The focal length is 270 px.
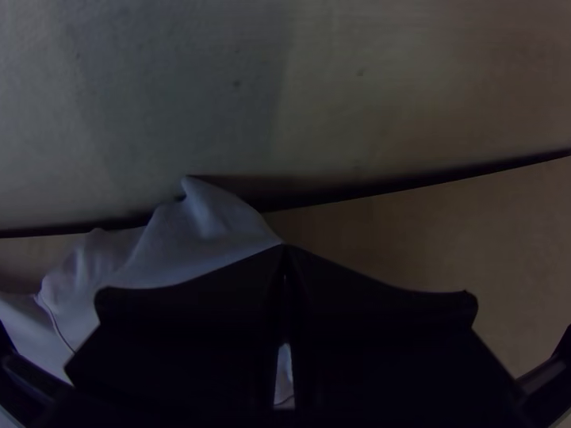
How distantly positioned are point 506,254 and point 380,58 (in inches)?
6.10

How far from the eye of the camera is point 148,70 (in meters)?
0.09

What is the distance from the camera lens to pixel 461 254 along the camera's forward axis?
0.481 ft

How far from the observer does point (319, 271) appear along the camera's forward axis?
0.07m

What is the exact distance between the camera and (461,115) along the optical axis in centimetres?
12.3

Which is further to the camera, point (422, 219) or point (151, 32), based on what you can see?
point (422, 219)

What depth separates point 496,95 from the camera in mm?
107

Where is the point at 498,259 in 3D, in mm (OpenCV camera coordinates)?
(142, 36, 141)

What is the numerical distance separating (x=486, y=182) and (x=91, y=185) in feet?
0.93

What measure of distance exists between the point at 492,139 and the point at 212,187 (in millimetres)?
189

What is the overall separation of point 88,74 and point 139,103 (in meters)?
0.03

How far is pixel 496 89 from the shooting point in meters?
0.10

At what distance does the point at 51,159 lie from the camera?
4.86 inches

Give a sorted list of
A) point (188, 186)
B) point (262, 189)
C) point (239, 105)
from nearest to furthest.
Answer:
point (239, 105), point (188, 186), point (262, 189)

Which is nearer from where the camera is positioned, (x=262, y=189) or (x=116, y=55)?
(x=116, y=55)

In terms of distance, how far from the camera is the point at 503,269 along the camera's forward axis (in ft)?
0.45

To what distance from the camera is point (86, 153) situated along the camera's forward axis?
0.12 metres

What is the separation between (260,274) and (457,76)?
4.78 inches

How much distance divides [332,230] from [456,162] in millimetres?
104

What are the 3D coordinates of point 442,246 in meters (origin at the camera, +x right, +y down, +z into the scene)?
(0.098, 0.023, 0.151)

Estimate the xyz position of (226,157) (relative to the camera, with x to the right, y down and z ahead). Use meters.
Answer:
(-0.032, -0.030, 0.143)

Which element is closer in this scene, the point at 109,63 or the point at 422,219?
the point at 109,63

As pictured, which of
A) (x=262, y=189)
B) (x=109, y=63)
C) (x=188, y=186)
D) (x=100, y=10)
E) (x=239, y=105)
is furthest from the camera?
(x=262, y=189)
